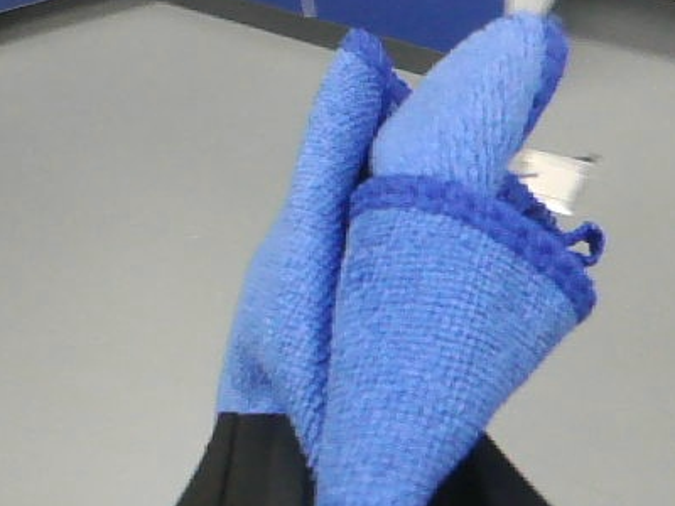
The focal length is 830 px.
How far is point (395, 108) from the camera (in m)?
0.147
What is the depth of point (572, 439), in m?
1.113
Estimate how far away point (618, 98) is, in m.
1.500
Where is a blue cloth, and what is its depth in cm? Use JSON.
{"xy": [464, 285], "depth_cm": 10.9}
